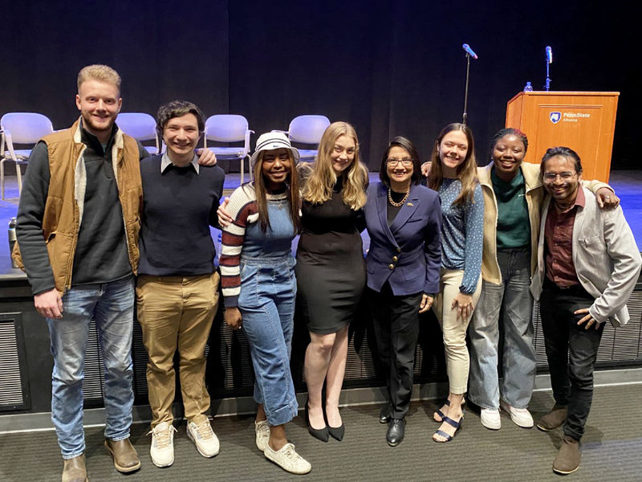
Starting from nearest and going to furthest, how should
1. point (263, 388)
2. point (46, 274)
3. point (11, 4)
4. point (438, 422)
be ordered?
point (46, 274) < point (263, 388) < point (438, 422) < point (11, 4)

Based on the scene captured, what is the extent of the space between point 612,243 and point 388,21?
586cm

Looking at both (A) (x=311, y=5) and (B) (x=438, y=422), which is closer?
(B) (x=438, y=422)

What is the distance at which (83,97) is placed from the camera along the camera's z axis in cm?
203

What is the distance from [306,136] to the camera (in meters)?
6.04

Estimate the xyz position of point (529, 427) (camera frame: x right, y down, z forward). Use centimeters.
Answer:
(105, 94, 282)

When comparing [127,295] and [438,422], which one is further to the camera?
[438,422]

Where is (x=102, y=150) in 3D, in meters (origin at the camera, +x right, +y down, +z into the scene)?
(-0.83, -0.34, 2.13)

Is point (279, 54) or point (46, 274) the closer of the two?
point (46, 274)

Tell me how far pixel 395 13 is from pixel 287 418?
630cm

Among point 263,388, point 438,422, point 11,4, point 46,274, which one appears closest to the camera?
point 46,274

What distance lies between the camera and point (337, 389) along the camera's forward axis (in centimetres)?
272

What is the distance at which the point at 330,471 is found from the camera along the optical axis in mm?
2443

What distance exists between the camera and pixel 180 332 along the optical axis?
8.07ft

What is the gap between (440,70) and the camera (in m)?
7.70

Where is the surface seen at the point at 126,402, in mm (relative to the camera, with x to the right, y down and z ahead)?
(-839, 697, 2422)

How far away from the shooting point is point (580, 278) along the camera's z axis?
8.03 feet

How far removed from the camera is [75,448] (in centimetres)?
234

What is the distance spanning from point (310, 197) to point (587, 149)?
2849mm

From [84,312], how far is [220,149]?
3.47 m

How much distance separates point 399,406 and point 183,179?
149 centimetres

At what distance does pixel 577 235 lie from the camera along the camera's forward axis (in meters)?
2.43

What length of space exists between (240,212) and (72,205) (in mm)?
620
